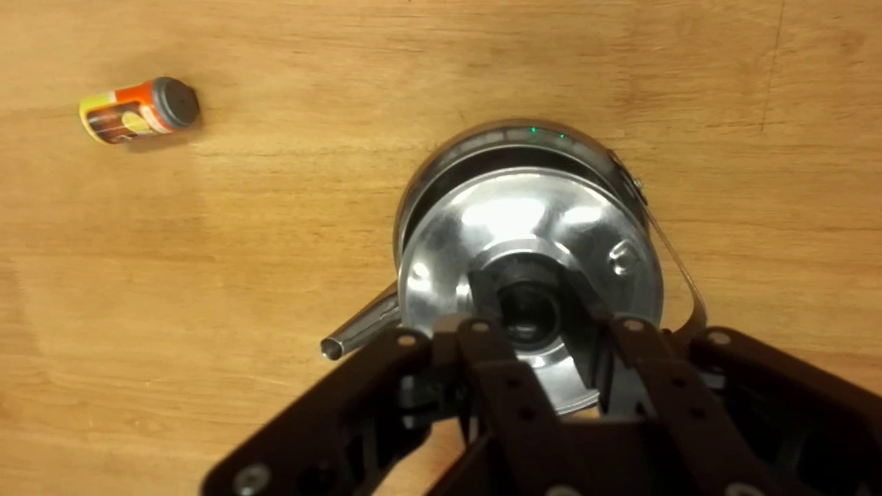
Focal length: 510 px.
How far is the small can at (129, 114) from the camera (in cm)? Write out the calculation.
Physical span ≈ 6.0 cm
Opposite edges: (86, 127), (195, 96)
Span in pixels = √((195 − 86)² + (127 − 96)²) = 113 px
Distance from the camera = focal length × physical span / span in pixels = 510 × 6.0 / 113 = 27.1 cm
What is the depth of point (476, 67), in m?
0.260
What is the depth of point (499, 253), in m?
0.178
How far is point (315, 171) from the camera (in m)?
0.293
